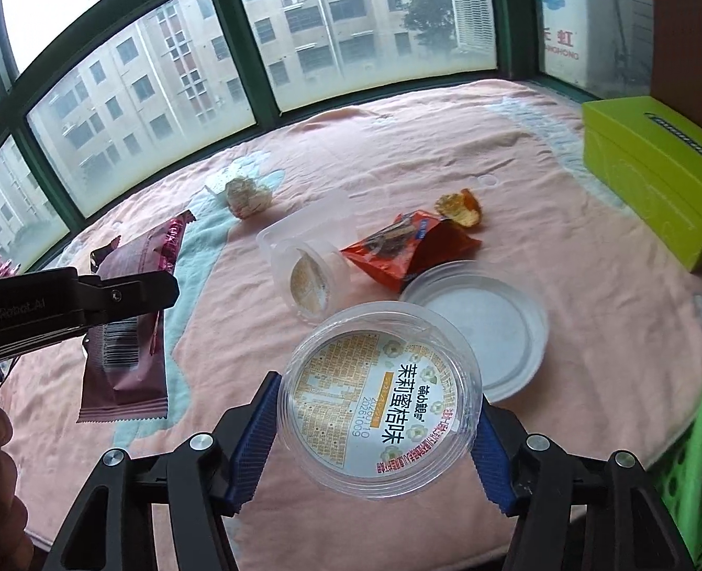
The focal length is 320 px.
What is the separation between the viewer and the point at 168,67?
19.68 inches

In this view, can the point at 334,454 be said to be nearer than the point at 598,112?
Yes

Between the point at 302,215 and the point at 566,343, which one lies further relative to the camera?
the point at 302,215

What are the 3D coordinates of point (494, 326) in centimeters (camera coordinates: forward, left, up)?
(19.1, -9.1, -2.6)

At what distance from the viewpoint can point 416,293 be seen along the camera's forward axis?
214 millimetres

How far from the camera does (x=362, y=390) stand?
105 mm

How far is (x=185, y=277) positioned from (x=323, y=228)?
193mm

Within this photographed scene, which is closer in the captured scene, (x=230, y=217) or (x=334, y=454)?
(x=334, y=454)

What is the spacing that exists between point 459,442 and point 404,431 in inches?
0.70

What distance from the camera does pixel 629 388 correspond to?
0.143 metres

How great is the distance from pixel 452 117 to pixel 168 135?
61.5cm

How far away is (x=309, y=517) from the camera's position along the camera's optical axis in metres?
0.152

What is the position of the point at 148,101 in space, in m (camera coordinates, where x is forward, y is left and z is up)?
(0.539, 0.466, 0.418)

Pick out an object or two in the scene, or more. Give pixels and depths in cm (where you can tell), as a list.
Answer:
- round plastic cup (383, 403): 10.0 cm
- clear lid (477, 319)
- orange wrapper (409, 251): 23.8 cm
- crumpled ball (247, 196): 35.1 cm

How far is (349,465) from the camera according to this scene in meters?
0.090

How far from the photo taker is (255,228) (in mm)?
365

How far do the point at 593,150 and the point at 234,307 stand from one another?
0.432 m

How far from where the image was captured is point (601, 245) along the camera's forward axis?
0.224 meters
